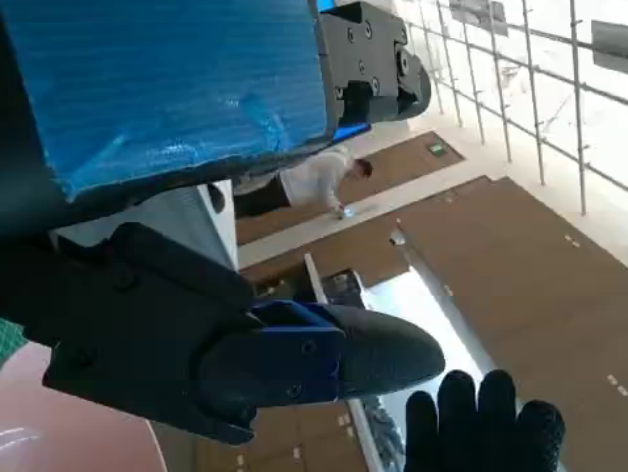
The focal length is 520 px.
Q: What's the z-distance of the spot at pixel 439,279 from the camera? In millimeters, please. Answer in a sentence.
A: From the viewpoint of this photo, the spot at pixel 439,279 is 3211mm away.
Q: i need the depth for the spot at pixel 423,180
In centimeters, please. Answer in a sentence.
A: Relative to the camera, the spot at pixel 423,180 sits at a depth of 445.6cm.
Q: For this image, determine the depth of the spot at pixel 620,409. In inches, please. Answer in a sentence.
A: The distance from the camera to the spot at pixel 620,409 is 83.5in.
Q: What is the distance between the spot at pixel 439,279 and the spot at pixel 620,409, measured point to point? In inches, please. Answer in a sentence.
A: The spot at pixel 439,279 and the spot at pixel 620,409 are 51.4in apart.
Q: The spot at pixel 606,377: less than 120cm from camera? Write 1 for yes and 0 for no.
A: 0
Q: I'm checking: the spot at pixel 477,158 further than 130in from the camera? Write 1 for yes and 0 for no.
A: 1
